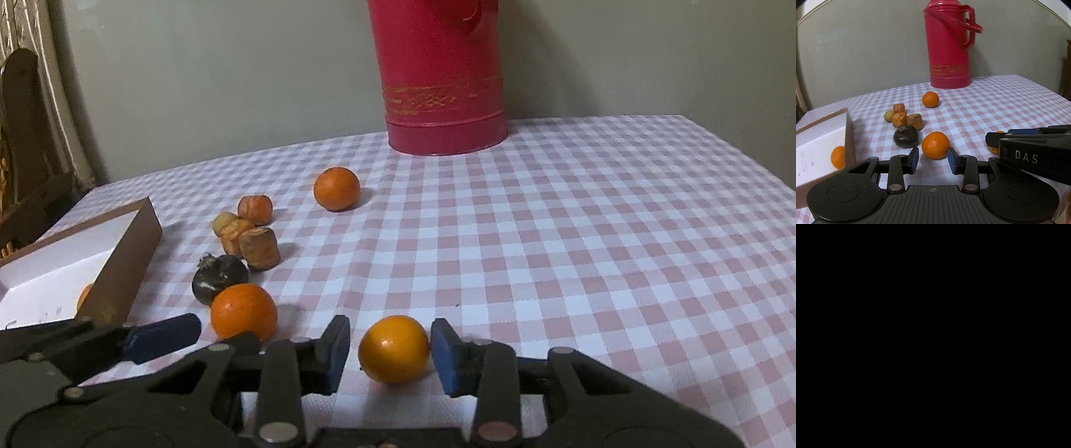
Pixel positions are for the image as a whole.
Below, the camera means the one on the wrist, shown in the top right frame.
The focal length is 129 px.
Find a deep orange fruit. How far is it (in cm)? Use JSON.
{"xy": [935, 145], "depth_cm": 15.1}
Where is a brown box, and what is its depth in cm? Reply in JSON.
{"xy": [847, 135], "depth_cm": 18.1}
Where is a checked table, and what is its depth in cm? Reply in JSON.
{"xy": [993, 106], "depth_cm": 28.8}
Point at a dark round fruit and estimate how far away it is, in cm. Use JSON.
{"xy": [906, 138], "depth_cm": 19.1}
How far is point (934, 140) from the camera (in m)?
0.154
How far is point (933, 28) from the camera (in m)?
0.334
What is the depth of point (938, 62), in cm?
39.4
